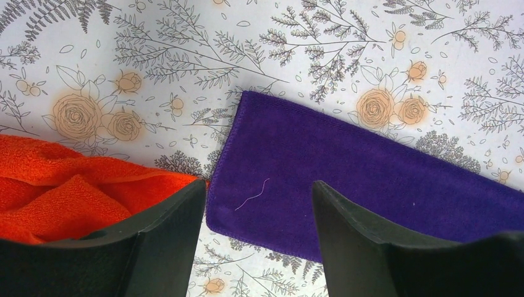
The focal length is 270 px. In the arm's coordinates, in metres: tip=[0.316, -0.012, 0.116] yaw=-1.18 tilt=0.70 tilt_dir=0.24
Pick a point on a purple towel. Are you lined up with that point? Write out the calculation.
Purple towel: at (291, 145)
Where the gripper would land if it went straight down: (246, 151)
Gap right in the image ~ 0.043 m
Gap up in the image ~ 0.005 m
Image right, in the arm's axes = (cos(yaw), sin(yaw)) = (cos(-1.18), sin(-1.18)) = (0.381, -0.925)
Image up, in the arm's axes = (-sin(yaw), cos(yaw)) = (0.925, 0.381)
Move = gap right * image right + gap up * image up = 0.043 * (0.381, -0.925) + 0.005 * (0.925, 0.381) = (0.021, -0.038) m
New position = tip + move = (0.316, -0.012) + (0.021, -0.038) = (0.337, -0.050) m
Length of the move = sqrt(0.021**2 + (-0.038)**2) = 0.043 m
Lined up (within 0.02 m)? 0.043 >= 0.02, so no
